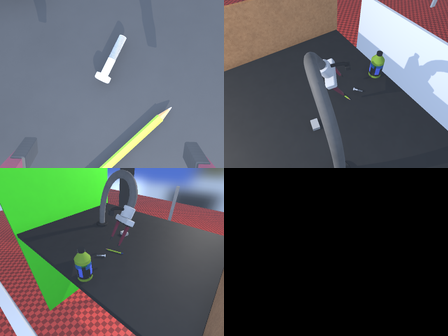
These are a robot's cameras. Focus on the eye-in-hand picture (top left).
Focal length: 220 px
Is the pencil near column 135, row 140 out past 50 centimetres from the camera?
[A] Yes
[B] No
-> B
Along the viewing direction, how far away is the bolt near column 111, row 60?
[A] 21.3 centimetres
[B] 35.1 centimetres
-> A
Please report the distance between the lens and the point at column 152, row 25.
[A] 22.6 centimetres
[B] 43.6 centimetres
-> A
